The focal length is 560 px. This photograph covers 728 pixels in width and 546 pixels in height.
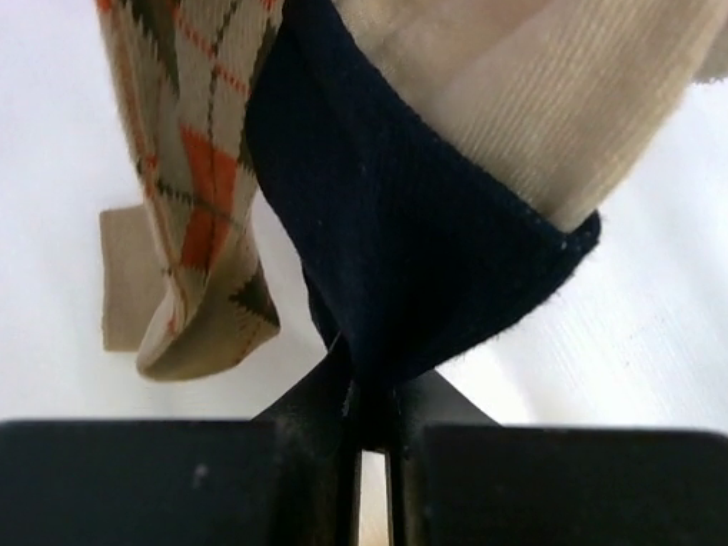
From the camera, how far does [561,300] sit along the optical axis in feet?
1.021

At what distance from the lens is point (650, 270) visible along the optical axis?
1.067 feet

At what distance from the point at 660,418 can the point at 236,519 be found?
0.327 meters

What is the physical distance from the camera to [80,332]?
0.877 feet

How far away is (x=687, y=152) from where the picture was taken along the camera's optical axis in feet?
1.157

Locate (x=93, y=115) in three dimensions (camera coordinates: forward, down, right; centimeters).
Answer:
(29.6, -8.3, -14.2)

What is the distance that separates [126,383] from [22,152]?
0.425 feet

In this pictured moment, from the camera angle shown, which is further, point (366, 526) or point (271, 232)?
point (271, 232)

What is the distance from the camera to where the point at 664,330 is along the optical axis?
316mm

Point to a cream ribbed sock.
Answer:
(555, 60)

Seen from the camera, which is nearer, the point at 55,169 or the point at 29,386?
the point at 29,386

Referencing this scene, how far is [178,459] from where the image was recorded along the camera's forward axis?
0.110ft

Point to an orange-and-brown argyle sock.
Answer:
[198,103]

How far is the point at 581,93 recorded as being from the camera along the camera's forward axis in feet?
0.199

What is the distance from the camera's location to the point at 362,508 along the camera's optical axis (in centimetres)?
7.7

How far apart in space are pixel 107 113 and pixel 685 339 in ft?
1.131

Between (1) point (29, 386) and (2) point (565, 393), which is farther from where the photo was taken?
(2) point (565, 393)

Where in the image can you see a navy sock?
(398, 232)

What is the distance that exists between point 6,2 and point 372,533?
1.113 feet

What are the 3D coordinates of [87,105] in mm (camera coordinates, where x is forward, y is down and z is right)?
(297, -88, -145)
